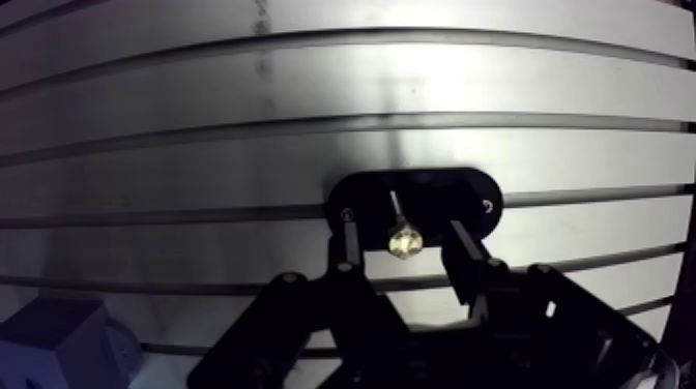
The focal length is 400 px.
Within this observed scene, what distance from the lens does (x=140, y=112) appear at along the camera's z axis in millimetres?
219

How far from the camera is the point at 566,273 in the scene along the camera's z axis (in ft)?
0.79

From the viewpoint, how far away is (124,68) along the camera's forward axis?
21.8 cm

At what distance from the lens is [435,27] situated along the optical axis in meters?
0.21

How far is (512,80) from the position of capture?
21.2 centimetres

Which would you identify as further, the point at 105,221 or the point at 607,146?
the point at 105,221

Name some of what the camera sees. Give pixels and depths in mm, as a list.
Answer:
- shiny bolt (404, 240): 180 mm
- black oval holder (457, 191): 218 mm
- blue block (53, 335): 200 mm
- slotted table (310, 92): 216 mm

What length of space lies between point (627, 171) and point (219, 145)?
272 mm

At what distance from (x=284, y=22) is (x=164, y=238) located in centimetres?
15.2

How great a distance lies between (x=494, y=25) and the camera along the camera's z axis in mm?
204

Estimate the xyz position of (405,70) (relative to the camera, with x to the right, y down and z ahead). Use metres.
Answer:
(0.040, -0.072, 0.212)

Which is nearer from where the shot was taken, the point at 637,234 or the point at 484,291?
the point at 484,291

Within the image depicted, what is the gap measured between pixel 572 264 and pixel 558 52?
0.478 feet

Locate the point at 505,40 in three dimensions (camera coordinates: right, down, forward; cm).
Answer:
(10.5, -9.6, 21.2)

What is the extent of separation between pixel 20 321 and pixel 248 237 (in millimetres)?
188

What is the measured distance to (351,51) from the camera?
0.21m

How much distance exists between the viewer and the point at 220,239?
0.24 metres

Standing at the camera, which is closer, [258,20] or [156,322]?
[258,20]
